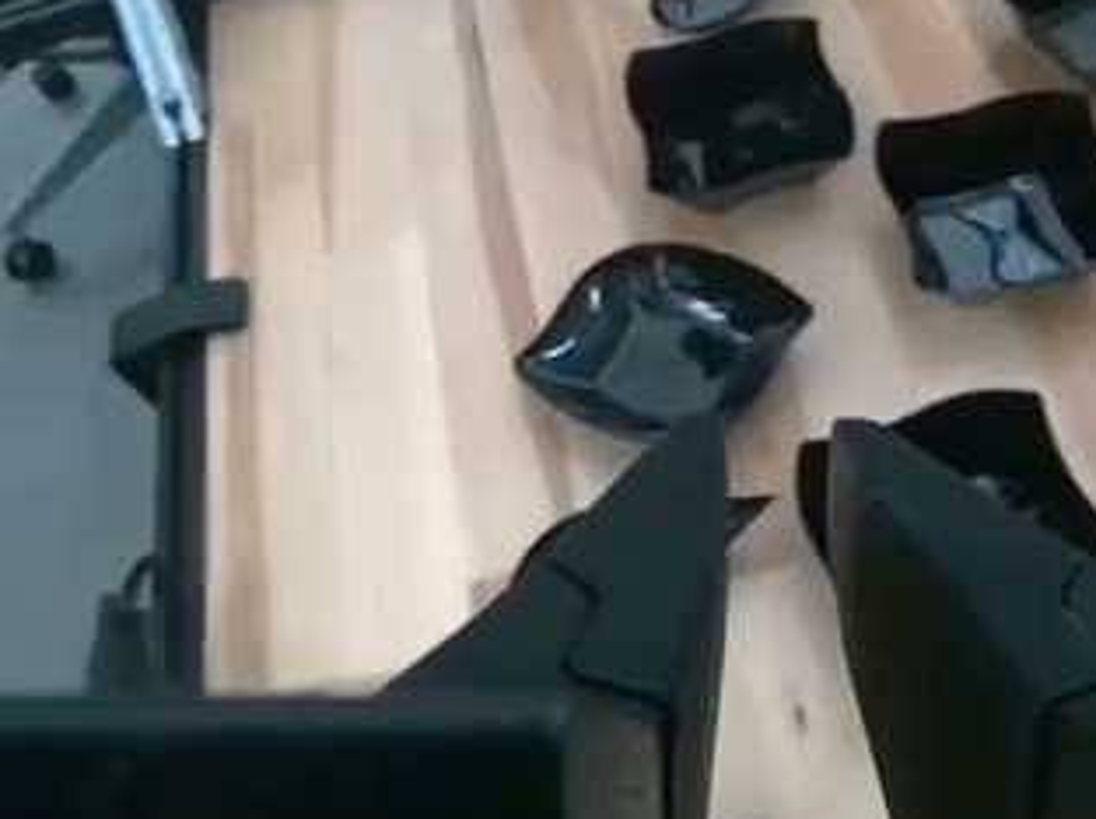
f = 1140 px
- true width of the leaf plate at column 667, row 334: 85 millimetres
